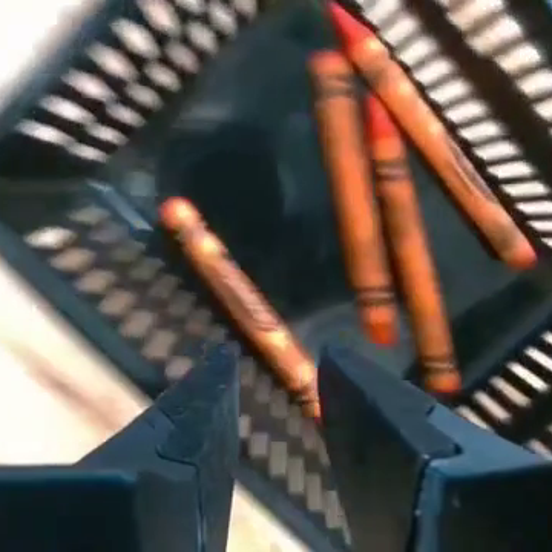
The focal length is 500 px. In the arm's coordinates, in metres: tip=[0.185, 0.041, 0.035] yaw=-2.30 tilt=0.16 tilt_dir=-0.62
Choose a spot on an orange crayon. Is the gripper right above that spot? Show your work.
Orange crayon: at (229, 299)
Spot straight below the gripper: (276, 311)
Error right in the image ≈ -0.014 m
Error up in the image ≈ 0.004 m
Image right, in the arm's axes = (cos(yaw), sin(yaw)) = (cos(-2.30), sin(-2.30)) = (-0.666, -0.746)
Image up, in the arm's axes = (-sin(yaw), cos(yaw)) = (0.746, -0.666)
Move = error right · image right + error up · image up = -0.014 · (-0.666, -0.746) + 0.004 · (0.746, -0.666) = (0.012, 0.008) m
New position = tip + move = (0.185, 0.041) + (0.012, 0.008) = (0.197, 0.049) m
Length of the move = √(0.012² + 0.008²) = 0.014 m
Lined up (within 0.02 m)? 0.014 < 0.02, so yes
